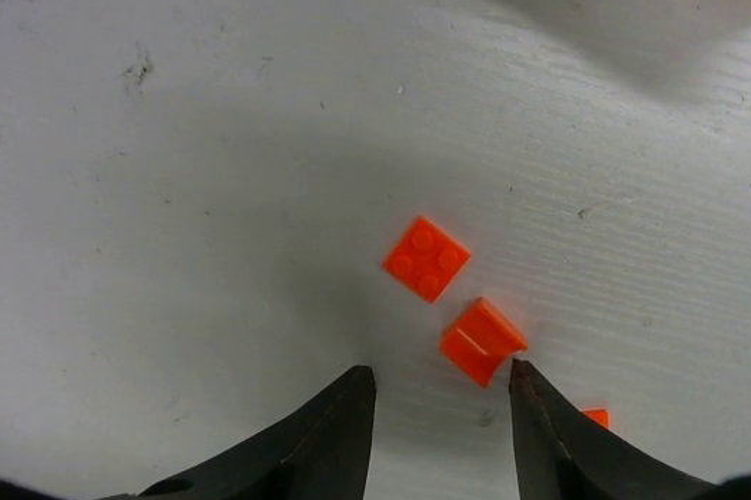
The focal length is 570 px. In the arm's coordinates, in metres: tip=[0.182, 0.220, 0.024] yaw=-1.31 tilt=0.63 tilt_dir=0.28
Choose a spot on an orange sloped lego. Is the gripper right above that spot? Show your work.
Orange sloped lego: pixel (485, 340)
Going straight down, the gripper lands at: (441, 370)
Error right in the image ~ 0.012 m
Error up in the image ~ 0.009 m
Image right, in the arm's axes = (cos(yaw), sin(yaw)) = (cos(-1.31), sin(-1.31)) = (0.258, -0.966)
Image up, in the arm's axes = (-sin(yaw), cos(yaw)) = (0.966, 0.258)
Move = error right * image right + error up * image up = 0.012 * (0.258, -0.966) + 0.009 * (0.966, 0.258) = (0.012, -0.009) m
Goal = tip + move = (0.182, 0.220) + (0.012, -0.009) = (0.194, 0.211) m
Distance to move = sqrt(0.012**2 + (-0.009)**2) = 0.015 m
Lined up (within 0.02 m)? 0.015 < 0.02, so yes
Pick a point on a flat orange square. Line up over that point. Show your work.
Flat orange square: pixel (427, 258)
Going straight down, the gripper lands at: (441, 370)
Error right in the image ~ -0.003 m
Error up in the image ~ 0.031 m
Image right, in the arm's axes = (cos(yaw), sin(yaw)) = (cos(-1.31), sin(-1.31)) = (0.258, -0.966)
Image up, in the arm's axes = (-sin(yaw), cos(yaw)) = (0.966, 0.258)
Move = error right * image right + error up * image up = -0.003 * (0.258, -0.966) + 0.031 * (0.966, 0.258) = (0.029, 0.011) m
Goal = tip + move = (0.182, 0.220) + (0.029, 0.011) = (0.211, 0.231) m
Distance to move = sqrt(0.029**2 + 0.011**2) = 0.031 m
Lined up before moving (within 0.02 m)? 0.031 >= 0.02, so no
